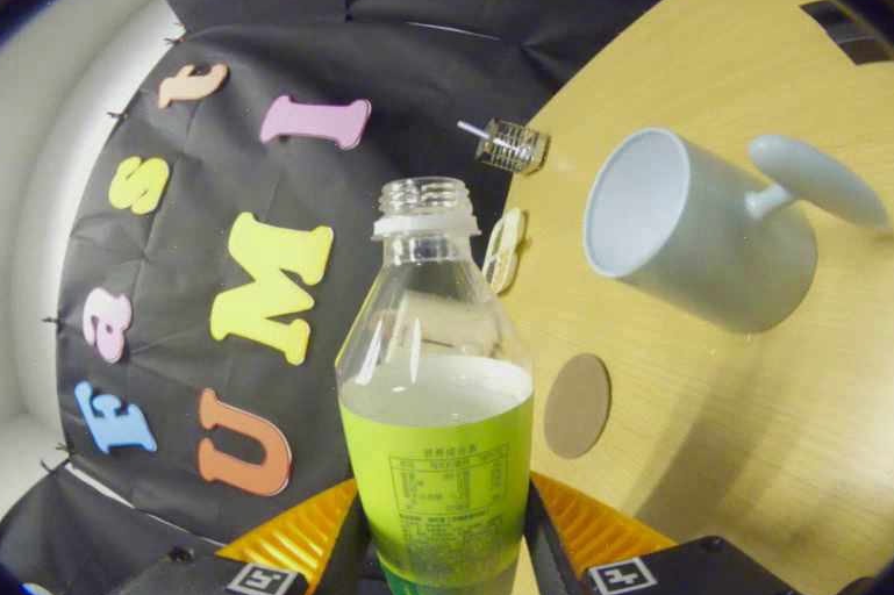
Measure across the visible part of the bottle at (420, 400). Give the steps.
Physical size ~ 5.6 cm
Opposite edges: (340, 400), (531, 400)
Apparent size = 531 - 340 = 191 px
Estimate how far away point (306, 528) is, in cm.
9.6
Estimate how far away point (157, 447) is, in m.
0.84
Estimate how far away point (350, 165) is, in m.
0.78
